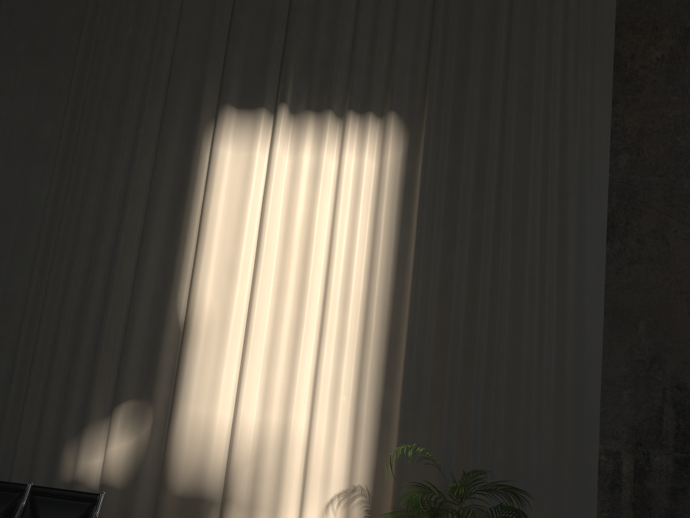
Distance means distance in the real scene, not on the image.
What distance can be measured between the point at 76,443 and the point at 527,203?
14.8 feet

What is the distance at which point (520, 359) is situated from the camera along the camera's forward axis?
533 cm

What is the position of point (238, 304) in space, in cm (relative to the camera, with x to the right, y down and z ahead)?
(-95, 41, 579)

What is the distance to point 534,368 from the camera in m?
5.32

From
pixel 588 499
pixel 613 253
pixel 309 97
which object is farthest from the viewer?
pixel 309 97

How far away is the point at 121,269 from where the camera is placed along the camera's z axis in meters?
6.00

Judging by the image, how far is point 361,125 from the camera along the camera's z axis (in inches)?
244

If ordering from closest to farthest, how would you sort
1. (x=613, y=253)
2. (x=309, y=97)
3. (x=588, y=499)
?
(x=588, y=499), (x=613, y=253), (x=309, y=97)

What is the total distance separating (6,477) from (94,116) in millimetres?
3545

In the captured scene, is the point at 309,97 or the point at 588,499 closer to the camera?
the point at 588,499

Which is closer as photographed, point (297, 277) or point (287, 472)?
point (287, 472)

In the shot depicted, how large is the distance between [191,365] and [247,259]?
108 cm

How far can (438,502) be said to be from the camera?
4.64 meters

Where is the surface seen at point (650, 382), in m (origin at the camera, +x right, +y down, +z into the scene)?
(2.54, 1.03, 5.33)

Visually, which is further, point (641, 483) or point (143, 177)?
point (143, 177)

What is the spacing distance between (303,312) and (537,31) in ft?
10.9

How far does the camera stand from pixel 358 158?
240 inches

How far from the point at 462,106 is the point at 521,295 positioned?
1.83m

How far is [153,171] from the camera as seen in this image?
20.6 ft

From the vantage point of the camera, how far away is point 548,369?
17.4 feet

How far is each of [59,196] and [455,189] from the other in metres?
3.77

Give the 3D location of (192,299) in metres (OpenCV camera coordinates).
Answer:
(-1.37, 0.36, 5.79)

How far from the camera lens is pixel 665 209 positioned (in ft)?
18.9
